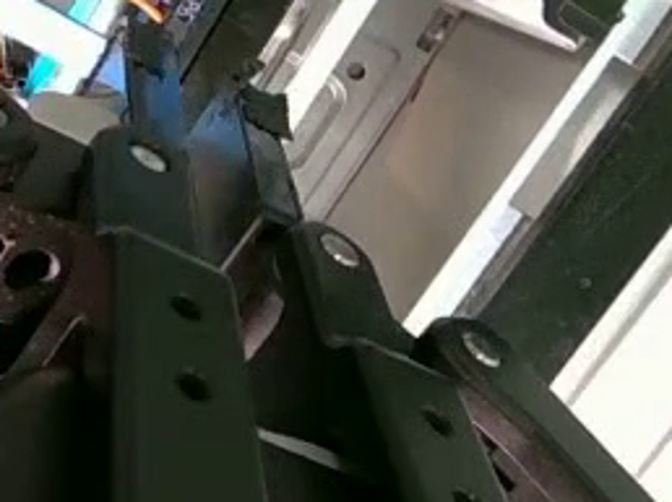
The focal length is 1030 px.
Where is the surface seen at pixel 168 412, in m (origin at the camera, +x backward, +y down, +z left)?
(-0.079, 0.012, 0.013)

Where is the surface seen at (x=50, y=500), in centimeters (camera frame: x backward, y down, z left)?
(-7.4, 1.8, 2.1)

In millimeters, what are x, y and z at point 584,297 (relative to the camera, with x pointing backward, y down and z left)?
(-199, 8, -44)

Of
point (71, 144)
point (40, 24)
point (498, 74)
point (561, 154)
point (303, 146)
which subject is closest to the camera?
point (71, 144)

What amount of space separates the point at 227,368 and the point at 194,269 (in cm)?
1.4

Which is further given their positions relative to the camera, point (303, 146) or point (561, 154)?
point (303, 146)

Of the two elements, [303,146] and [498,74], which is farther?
[303,146]

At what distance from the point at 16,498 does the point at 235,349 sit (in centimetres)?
2.5

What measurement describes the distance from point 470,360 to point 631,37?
90mm

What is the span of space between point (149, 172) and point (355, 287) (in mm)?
28

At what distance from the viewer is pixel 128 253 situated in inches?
3.73

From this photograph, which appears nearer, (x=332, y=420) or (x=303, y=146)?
(x=332, y=420)

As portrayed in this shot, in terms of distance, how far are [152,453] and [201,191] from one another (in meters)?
0.086

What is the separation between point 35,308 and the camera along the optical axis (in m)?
0.111

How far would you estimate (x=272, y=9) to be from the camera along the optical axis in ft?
0.635

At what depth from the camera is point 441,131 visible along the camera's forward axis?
304 millimetres

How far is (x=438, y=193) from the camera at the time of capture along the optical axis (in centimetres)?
27.9

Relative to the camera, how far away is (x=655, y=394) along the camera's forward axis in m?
0.426

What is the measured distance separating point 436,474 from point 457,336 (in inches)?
1.57

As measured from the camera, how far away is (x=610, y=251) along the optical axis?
19.6cm

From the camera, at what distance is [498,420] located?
0.120 m

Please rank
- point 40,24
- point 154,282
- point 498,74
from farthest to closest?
point 498,74, point 40,24, point 154,282

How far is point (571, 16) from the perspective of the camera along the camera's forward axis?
0.186 meters
